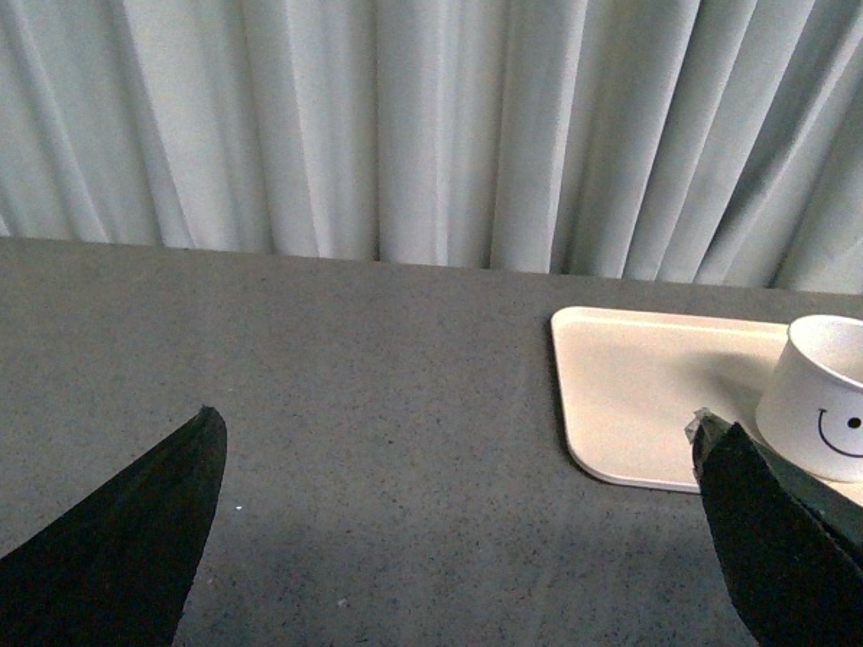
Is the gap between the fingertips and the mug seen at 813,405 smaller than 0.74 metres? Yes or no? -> Yes
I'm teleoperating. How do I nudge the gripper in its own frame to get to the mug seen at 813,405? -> Right: 0.256 metres / down: 0.169 metres / forward: 0.210 metres
